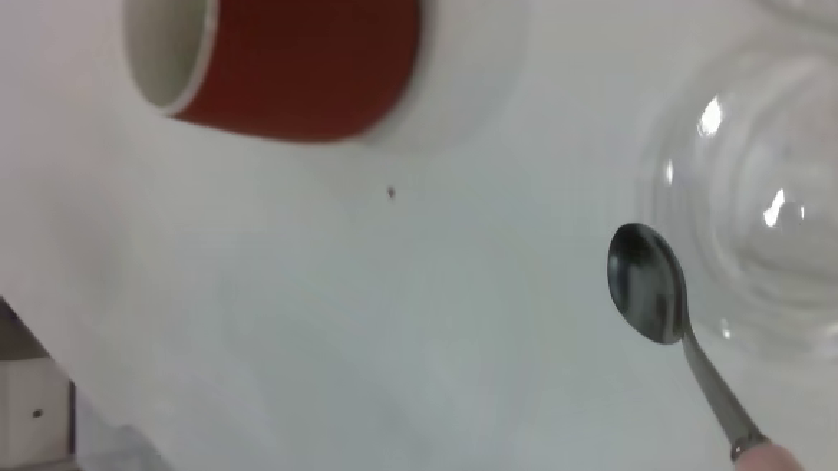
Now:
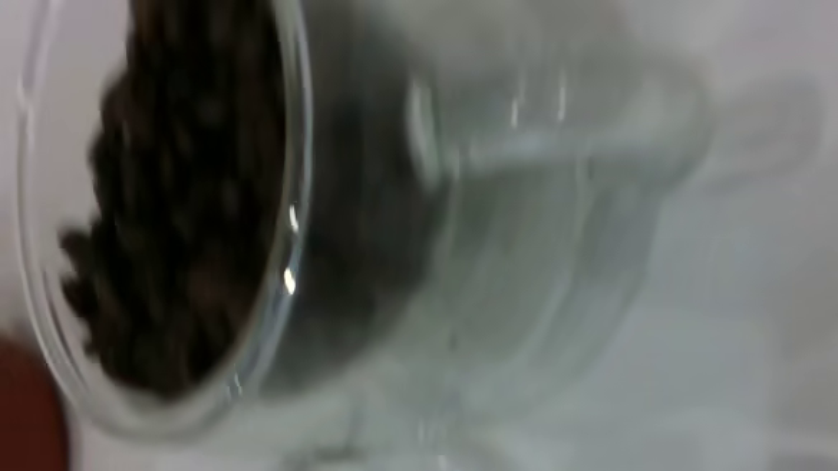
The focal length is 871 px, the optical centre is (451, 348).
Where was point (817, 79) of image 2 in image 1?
out of view
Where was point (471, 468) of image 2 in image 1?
out of view
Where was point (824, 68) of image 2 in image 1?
out of view
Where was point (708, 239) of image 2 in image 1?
out of view
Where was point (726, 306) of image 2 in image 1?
out of view
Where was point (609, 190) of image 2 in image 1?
out of view
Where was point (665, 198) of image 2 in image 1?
out of view
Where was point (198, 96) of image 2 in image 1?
out of view
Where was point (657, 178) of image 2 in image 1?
out of view
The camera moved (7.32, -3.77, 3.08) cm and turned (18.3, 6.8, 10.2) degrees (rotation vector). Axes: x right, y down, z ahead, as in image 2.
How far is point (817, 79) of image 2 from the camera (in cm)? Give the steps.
Same point in image 1: out of view, so can't triangulate
Depth by eye ~ 14.7 cm
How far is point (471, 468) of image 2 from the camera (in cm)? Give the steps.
Same point in image 1: out of view, so can't triangulate
Depth by eye ~ 19.9 cm
